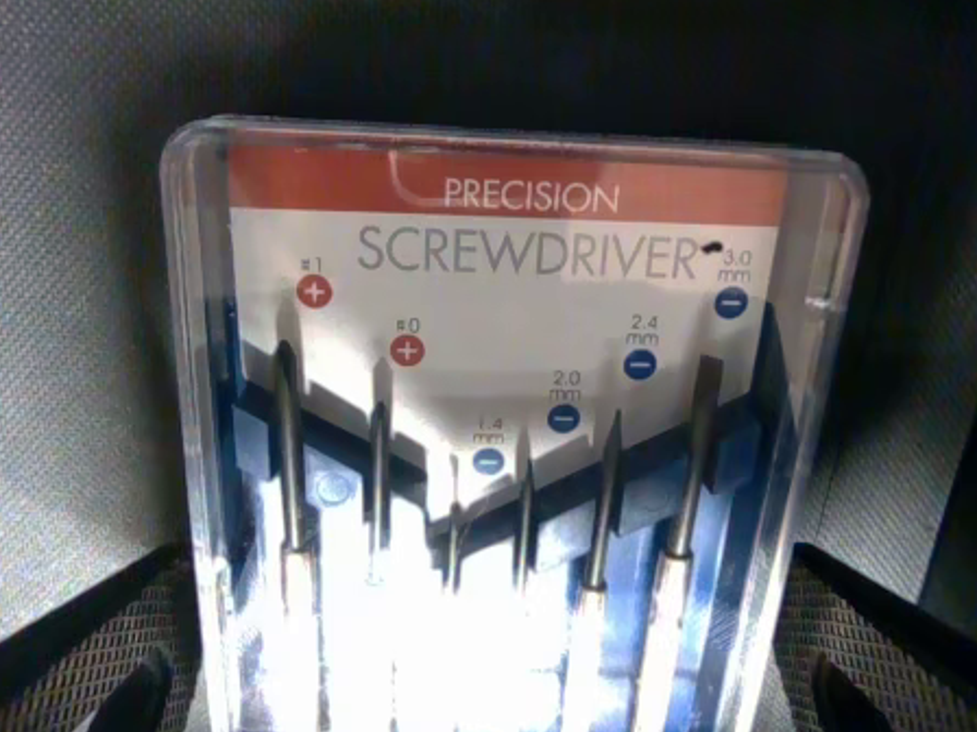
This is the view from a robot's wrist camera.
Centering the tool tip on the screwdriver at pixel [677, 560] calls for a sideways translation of 3cm to the right.
